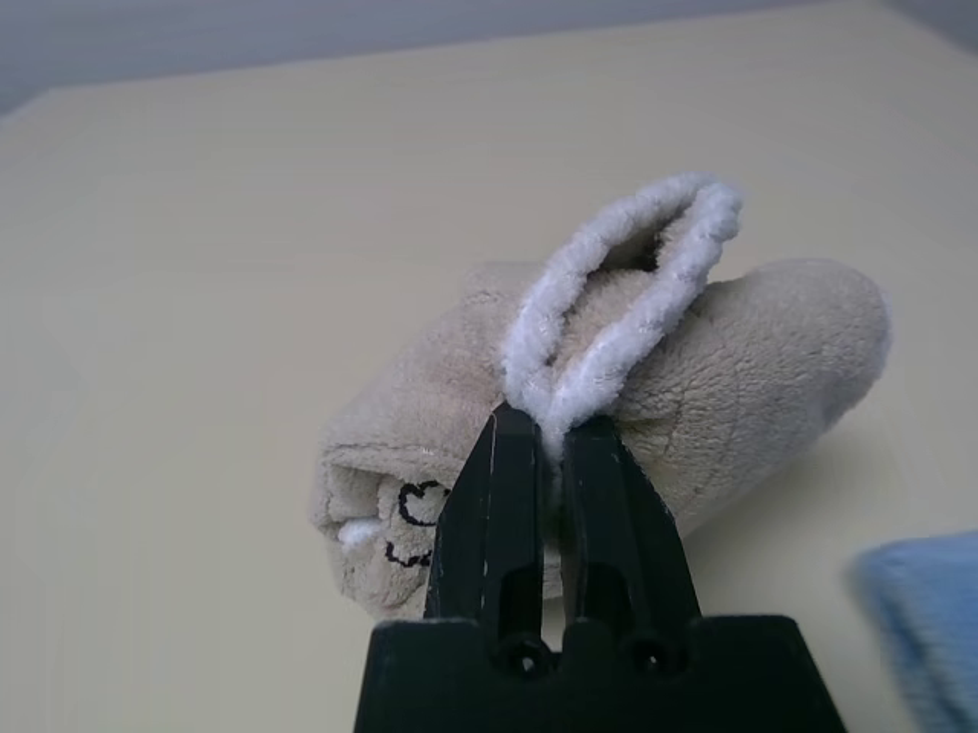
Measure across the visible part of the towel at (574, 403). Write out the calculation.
Physical span: about 14.9 cm
Edges: (319, 527), (852, 270)
Span in the image = sqrt((852 - 319)^2 + (527 - 270)^2) = 592 px
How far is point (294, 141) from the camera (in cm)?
61.4
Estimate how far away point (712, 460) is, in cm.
13.5
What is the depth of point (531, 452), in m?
0.10
